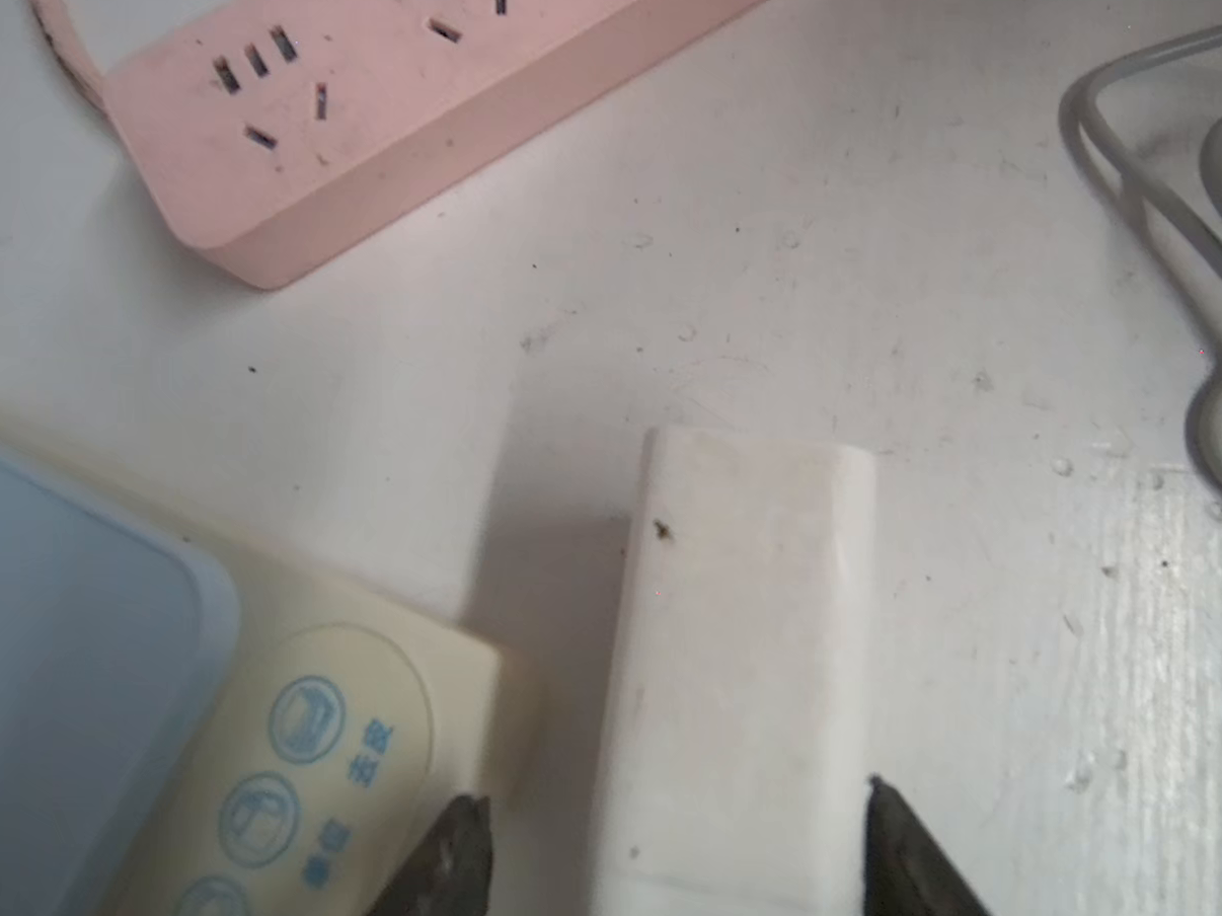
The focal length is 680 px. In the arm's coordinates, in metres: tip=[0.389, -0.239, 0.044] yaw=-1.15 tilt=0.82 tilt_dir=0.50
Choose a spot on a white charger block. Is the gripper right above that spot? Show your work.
White charger block: pixel (738, 681)
Where the gripper would land: (665, 820)
Gap right in the image ≈ 0.010 m
Gap up in the image ≈ 0.016 m
Image right, in the arm's axes = (cos(yaw), sin(yaw)) = (cos(-1.15), sin(-1.15)) = (0.408, -0.913)
Image up, in the arm's axes = (-sin(yaw), cos(yaw)) = (0.913, 0.408)
Move = gap right × image right + gap up × image up = 0.010 × (0.408, -0.913) + 0.016 × (0.913, 0.408) = (0.019, -0.003) m
Target = tip + move = (0.389, -0.239) + (0.019, -0.003) = (0.408, -0.242) m
Distance to move = √(0.019² + (-0.003)²) = 0.019 m
Lined up (within 0.02 m)? 0.019 < 0.02, so yes
